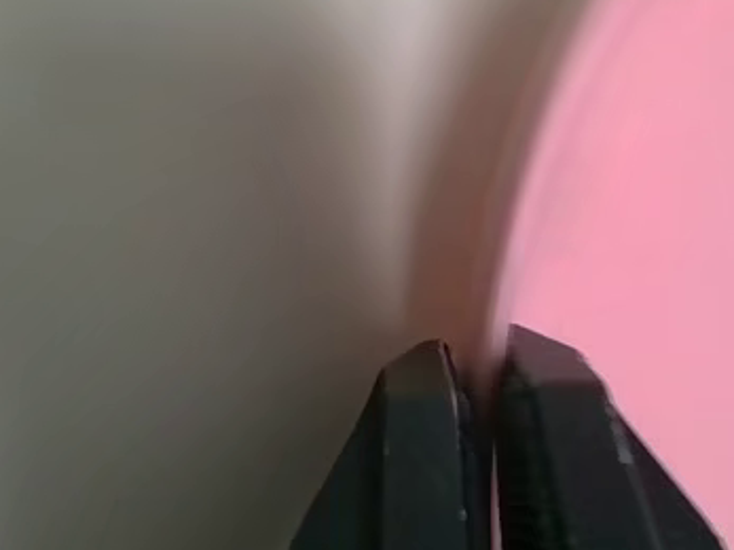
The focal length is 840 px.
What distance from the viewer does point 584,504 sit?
0.066 m

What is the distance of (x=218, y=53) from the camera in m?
0.094

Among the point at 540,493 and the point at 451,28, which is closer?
the point at 540,493

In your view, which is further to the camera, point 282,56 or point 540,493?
point 282,56

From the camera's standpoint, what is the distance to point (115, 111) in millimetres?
86

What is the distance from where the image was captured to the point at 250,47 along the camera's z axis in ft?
0.316

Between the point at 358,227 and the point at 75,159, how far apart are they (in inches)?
1.36

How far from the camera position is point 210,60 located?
9.3 centimetres

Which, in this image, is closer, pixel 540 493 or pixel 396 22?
pixel 540 493

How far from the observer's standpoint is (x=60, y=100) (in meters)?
0.083

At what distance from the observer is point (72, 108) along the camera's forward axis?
84 mm

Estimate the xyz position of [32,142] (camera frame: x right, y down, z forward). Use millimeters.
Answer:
(-32, -13, 82)

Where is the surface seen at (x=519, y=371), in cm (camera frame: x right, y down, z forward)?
(1.5, 0.9, 8.1)

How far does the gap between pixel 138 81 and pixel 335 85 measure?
0.082 feet

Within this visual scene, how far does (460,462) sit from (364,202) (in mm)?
43

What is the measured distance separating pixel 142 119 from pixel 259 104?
1.4 cm

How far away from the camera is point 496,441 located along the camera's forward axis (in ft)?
0.262

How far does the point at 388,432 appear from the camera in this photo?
7.2cm

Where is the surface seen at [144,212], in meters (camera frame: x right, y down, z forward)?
(-0.023, -0.006, 0.088)
